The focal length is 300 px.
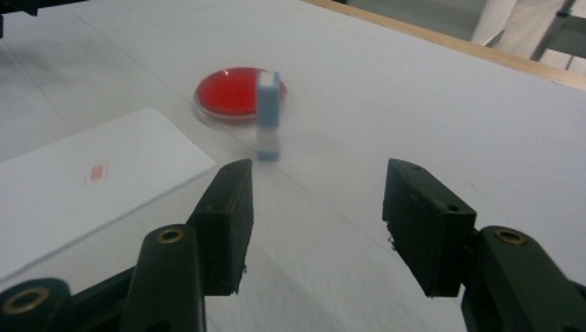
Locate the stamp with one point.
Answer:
[270,115]

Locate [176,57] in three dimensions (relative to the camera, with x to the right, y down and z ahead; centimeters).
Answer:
(-13.2, -12.3, 34.1)

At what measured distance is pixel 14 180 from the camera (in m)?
0.20

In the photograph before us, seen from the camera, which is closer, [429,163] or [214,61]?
[429,163]

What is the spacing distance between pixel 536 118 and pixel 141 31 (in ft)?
1.50

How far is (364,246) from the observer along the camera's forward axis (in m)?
0.17

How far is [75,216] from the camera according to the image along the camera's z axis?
183mm

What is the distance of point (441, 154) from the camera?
9.08 inches

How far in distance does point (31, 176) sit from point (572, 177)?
1.262ft

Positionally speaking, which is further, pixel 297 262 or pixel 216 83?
pixel 216 83

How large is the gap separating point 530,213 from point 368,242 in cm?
11.2

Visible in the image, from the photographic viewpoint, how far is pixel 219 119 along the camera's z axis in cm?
25.5

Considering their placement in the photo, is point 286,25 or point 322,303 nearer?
point 322,303

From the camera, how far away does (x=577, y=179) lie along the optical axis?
21.6 cm

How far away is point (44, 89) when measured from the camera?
28.8 cm

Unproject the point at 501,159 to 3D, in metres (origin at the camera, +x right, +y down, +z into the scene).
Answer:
(0.160, -0.004, 0.228)

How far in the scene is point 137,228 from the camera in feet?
0.58

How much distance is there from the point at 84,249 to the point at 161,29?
328mm
